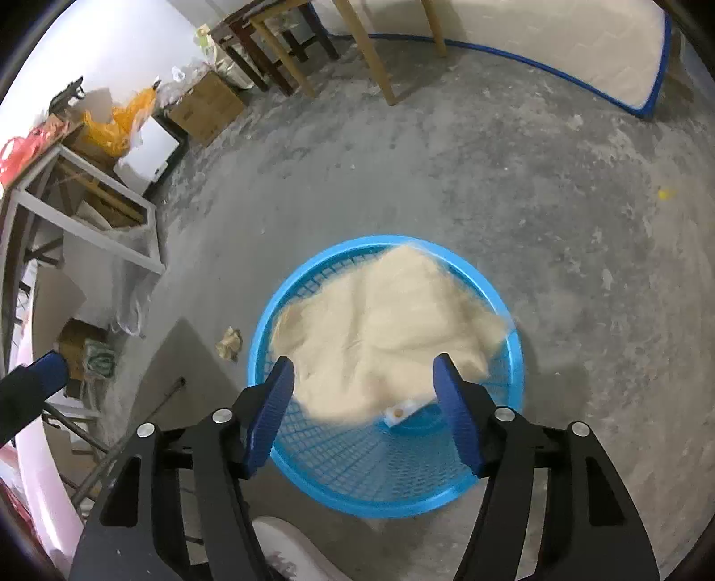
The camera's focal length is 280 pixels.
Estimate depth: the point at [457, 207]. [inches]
18
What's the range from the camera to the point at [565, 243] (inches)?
14
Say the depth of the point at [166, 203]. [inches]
40
